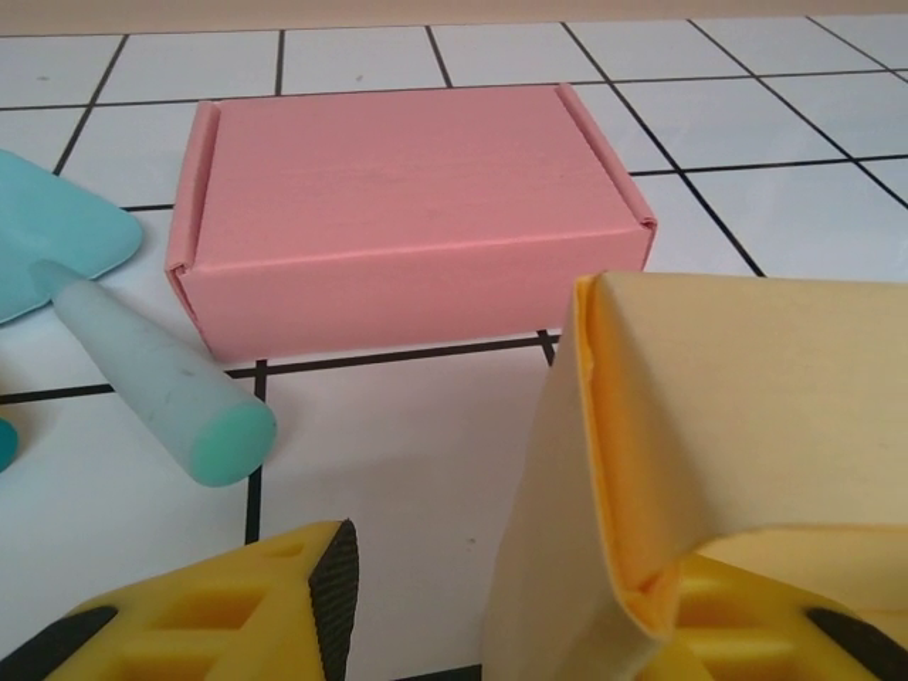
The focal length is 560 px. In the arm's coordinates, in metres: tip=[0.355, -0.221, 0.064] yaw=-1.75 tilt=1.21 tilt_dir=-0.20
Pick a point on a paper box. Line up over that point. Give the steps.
Paper box: at (738, 412)
Spot straight below the gripper: (444, 644)
Error right in the picture ≈ 0.024 m
Error up in the picture ≈ -0.006 m (measured in the arm's xy plane; from this camera angle, the point appears above the landing spot)
Picture right, in the arm's axes = (cos(yaw), sin(yaw)) = (cos(-1.75), sin(-1.75)) = (-0.178, -0.984)
Picture up, in the arm's axes = (-sin(yaw), cos(yaw)) = (0.984, -0.178)
Move = error right * picture right + error up * picture up = 0.024 * (-0.178, -0.984) + (-0.006) * (0.984, -0.178) = (-0.010, -0.023) m
Goal = tip + move = (0.355, -0.221) + (-0.010, -0.023) = (0.345, -0.244) m
Distance to move = sqrt((-0.010)^2 + (-0.023)^2) = 0.025 m
Lined up before the move (within 0.02 m)? 0.025 >= 0.02, so no
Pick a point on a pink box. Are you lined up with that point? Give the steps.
Pink box: at (405, 213)
Spot straight below the gripper: (444, 644)
Error right in the picture ≈ -0.016 m
Error up in the picture ≈ 0.116 m
Picture right, in the arm's axes = (cos(yaw), sin(yaw)) = (cos(-1.75), sin(-1.75)) = (-0.178, -0.984)
Picture up, in the arm's axes = (-sin(yaw), cos(yaw)) = (0.984, -0.178)
Move = error right * picture right + error up * picture up = -0.016 * (-0.178, -0.984) + 0.116 * (0.984, -0.178) = (0.117, -0.005) m
Goal = tip + move = (0.355, -0.221) + (0.117, -0.005) = (0.472, -0.226) m
Distance to move = sqrt(0.117^2 + (-0.005)^2) = 0.117 m
Lined up (within 0.02 m)? 0.117 >= 0.02, so no
